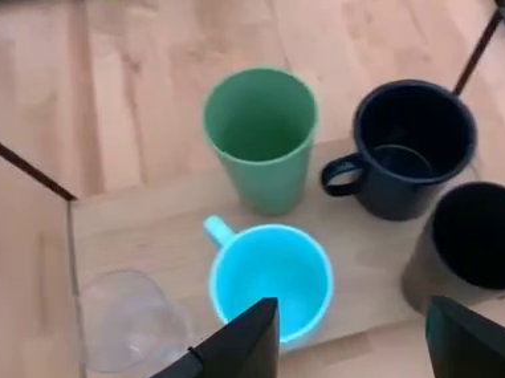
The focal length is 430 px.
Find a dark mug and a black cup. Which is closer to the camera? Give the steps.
Dark mug: at (412, 121), depth ≈ 40.0 cm
Black cup: at (481, 250), depth ≈ 33.8 cm
Comparison: 33.8 < 40.0
Closer: black cup
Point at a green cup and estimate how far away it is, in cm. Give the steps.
Pixel: (260, 114)
Edge pixels: (204, 128), (311, 150)
Span in pixels = sqrt((311 - 204)^2 + (150 - 128)^2) = 109 px
Physical span ≈ 8.3 cm
Distance from the camera = focal length * physical span / span in pixels = 430 * 8.3 / 109 = 32.7 cm
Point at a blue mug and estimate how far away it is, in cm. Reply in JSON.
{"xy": [272, 260], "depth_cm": 35.3}
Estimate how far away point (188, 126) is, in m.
0.50
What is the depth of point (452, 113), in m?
0.37
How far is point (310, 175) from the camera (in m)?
0.43
